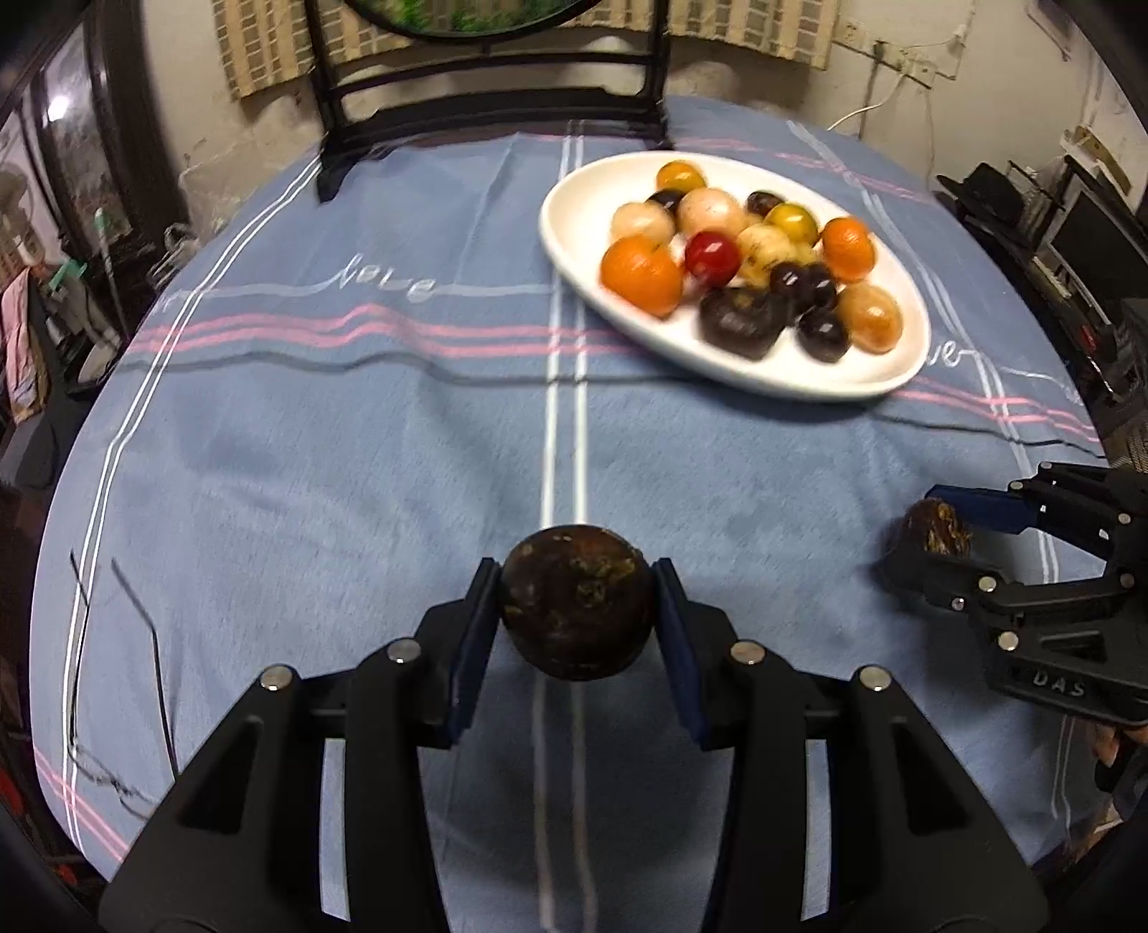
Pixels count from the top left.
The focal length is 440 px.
**Which has the narrower real-world width, the red fruit at (711, 254) or the dull dark round fruit at (575, 588)?**
The red fruit.

**Direction in the image for moving the red fruit at (711, 254) to the dull dark round fruit at (575, 588)? Answer up or down.**
Down.

**Picture-wise, does getting the dull dark round fruit at (575, 588) to the white plate at (580, 205) require moving it down or up?**
Up.

**Does sliding the white plate at (580, 205) across to the dull dark round fruit at (575, 588) bring it closer to the camera or take it farther from the camera?**
Closer.

**hey, quick one: if someone slid the dull dark round fruit at (575, 588) over to the red fruit at (711, 254), would it be getting closer to the camera or farther from it?**
Farther.

